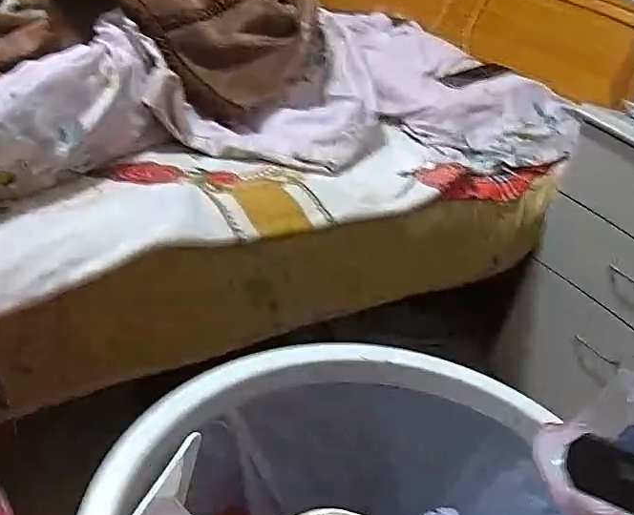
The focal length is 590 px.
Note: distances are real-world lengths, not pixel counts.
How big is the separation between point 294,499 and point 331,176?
0.584 meters

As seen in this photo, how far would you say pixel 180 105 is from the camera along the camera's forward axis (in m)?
0.820

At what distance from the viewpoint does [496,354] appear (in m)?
1.122

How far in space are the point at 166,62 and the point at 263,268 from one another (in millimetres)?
380

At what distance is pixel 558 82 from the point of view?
1.264 meters

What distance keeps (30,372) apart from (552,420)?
480mm

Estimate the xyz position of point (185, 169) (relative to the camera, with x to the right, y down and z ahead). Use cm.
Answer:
(-16.6, -12.1, 75.6)

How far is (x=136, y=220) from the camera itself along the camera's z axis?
608mm

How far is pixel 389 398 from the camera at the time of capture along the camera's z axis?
0.277 m

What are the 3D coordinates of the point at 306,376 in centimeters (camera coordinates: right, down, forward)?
(-0.5, 5.4, 26.4)

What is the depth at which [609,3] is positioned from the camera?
114.4cm

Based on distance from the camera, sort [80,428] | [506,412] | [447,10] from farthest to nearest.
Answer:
1. [447,10]
2. [80,428]
3. [506,412]

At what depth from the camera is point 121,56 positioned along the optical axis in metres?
0.768

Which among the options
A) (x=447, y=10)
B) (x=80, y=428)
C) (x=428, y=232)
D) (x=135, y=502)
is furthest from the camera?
(x=447, y=10)

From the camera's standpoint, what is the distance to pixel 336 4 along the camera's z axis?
1.771m

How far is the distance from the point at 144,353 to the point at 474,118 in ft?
2.499

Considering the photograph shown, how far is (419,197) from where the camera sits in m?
0.830

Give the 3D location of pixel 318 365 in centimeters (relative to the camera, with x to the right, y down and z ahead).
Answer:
(0.1, 4.9, 26.5)

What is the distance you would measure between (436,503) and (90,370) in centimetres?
41.9

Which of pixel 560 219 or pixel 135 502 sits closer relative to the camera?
pixel 135 502

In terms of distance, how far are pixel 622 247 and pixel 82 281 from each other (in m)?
0.812

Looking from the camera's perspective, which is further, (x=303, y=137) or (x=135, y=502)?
(x=303, y=137)

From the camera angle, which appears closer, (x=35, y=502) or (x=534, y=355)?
(x=35, y=502)
